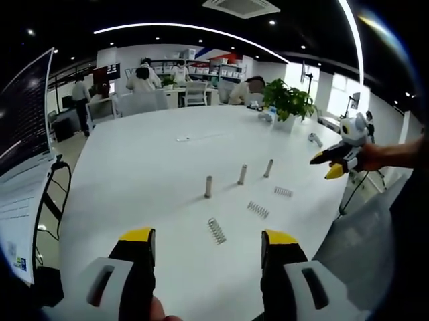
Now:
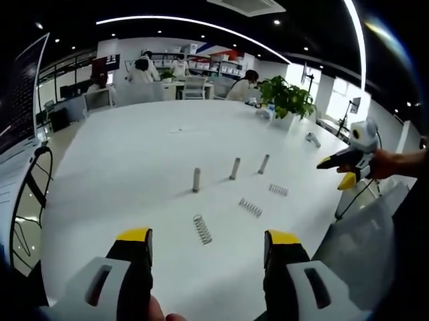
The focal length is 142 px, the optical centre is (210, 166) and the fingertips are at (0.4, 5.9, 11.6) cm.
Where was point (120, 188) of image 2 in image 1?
[134, 198]
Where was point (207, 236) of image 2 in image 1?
[222, 237]
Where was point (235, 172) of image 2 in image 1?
[243, 177]
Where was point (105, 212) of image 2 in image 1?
[120, 221]
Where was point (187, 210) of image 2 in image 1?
[200, 215]
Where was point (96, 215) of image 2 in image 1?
[111, 224]
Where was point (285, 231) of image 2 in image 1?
[282, 231]
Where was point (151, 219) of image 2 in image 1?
[164, 225]
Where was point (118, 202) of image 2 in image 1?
[132, 211]
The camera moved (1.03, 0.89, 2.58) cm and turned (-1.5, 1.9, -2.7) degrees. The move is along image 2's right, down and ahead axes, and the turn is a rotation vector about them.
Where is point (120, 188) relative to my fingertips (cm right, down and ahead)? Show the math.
In image 1: (134, 198)
Lens distortion: too large to triangulate
Depth by eye: about 26.9 cm
Right of the camera: about -20.1 cm
Down from the camera: about 5.0 cm
From the fingertips = (right, down, depth) - fingertips = (-20.1, 5.0, 26.9) - (0.4, 5.9, 11.6) = (-20.5, -0.9, 15.3) cm
Is that point where the fingertips would close? no
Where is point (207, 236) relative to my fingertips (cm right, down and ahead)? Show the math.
In image 1: (222, 237)
Lens distortion: small
Corrected for the turn = (222, 237) rotated by (1.5, -1.9, 2.7) degrees = (214, 233)
Shift in x = 214 - 207 = 7 px, too small to triangulate
Depth by eye: about 22.0 cm
Right of the camera: about -0.5 cm
Down from the camera: about 12.0 cm
From the fingertips = (right, down, depth) - fingertips = (-0.5, 12.0, 22.0) - (0.4, 5.9, 11.6) = (-0.9, 6.1, 10.4) cm
Is that point where the fingertips would close? no
